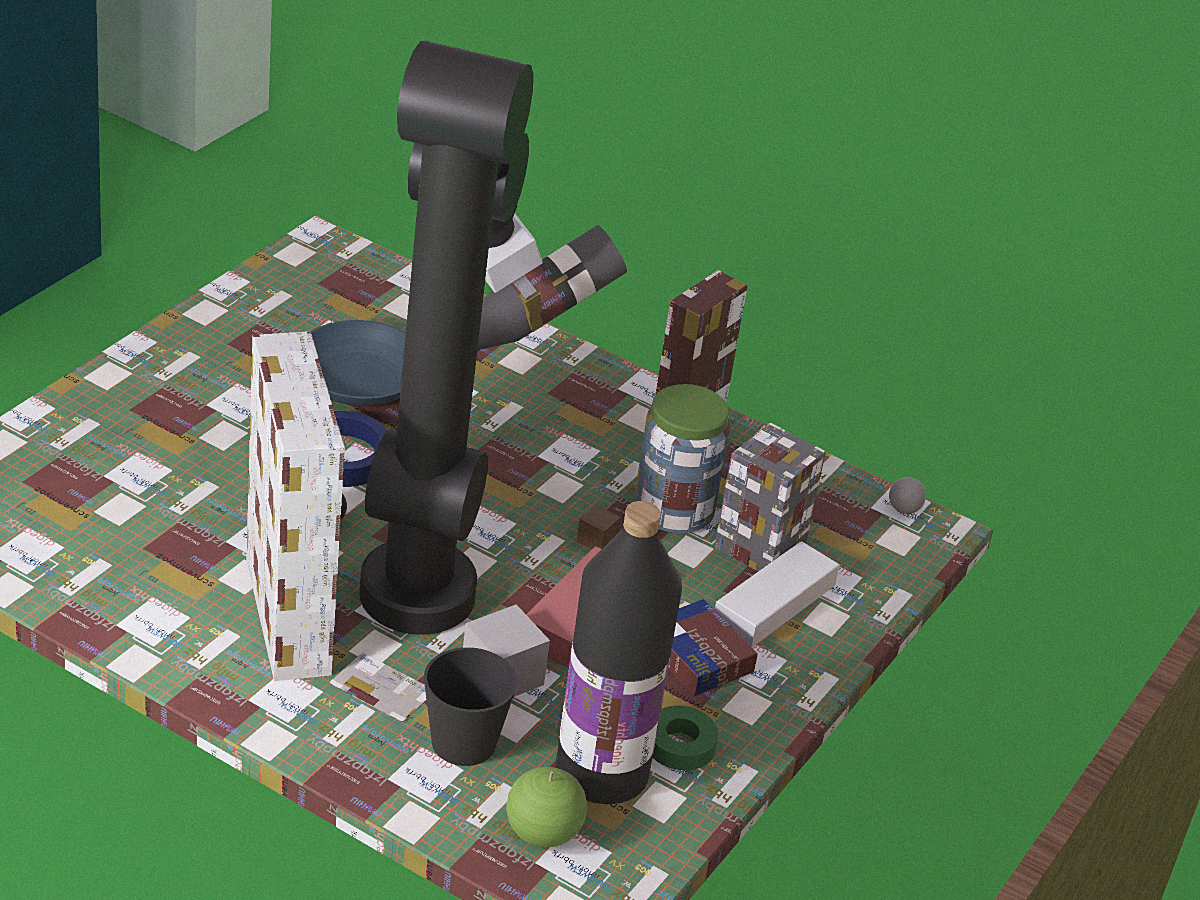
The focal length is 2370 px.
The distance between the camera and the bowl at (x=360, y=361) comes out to 8.7 ft.
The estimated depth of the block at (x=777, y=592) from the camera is 7.8 ft.
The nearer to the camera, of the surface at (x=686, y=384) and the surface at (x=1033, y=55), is the surface at (x=686, y=384).
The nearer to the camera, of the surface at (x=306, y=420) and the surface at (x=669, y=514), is the surface at (x=306, y=420).
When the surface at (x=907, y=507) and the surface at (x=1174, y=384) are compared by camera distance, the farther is the surface at (x=1174, y=384).
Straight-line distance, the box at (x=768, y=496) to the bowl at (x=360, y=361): 1.8 ft.
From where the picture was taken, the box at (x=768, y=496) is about 7.9 ft away.
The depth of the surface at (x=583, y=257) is 8.2 ft.
